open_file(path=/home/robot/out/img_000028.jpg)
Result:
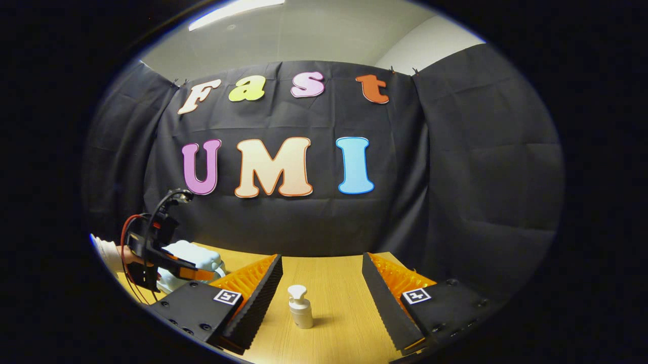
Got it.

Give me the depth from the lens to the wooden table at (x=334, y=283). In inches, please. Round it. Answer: 20 inches.
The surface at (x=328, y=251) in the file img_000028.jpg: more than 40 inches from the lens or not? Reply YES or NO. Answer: NO.
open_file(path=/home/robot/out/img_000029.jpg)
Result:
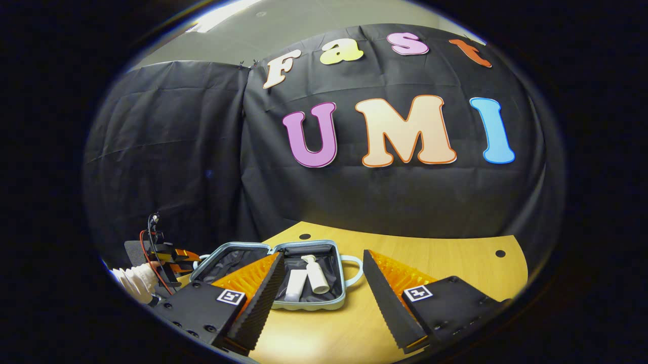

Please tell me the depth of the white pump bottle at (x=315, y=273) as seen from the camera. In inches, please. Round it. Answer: 16 inches.
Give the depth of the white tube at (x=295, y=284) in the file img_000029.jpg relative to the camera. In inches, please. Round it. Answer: 15 inches.
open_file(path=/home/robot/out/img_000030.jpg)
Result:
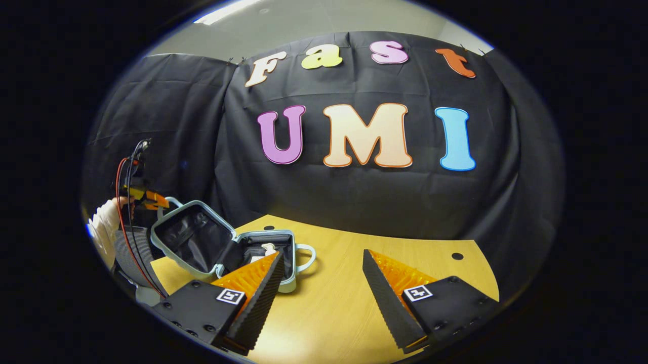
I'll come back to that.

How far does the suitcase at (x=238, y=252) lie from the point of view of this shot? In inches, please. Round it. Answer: 18 inches.
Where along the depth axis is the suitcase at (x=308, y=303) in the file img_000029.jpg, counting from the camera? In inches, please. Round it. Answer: 11 inches.
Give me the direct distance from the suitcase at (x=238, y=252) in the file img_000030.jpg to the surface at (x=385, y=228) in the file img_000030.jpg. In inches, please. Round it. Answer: 24 inches.
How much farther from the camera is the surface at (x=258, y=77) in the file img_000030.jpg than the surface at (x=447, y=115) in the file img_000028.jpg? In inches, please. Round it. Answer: 8 inches.
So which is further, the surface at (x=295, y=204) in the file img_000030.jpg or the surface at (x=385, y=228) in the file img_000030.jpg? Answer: The surface at (x=295, y=204) in the file img_000030.jpg.
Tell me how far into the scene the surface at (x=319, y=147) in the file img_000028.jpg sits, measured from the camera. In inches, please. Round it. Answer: 31 inches.
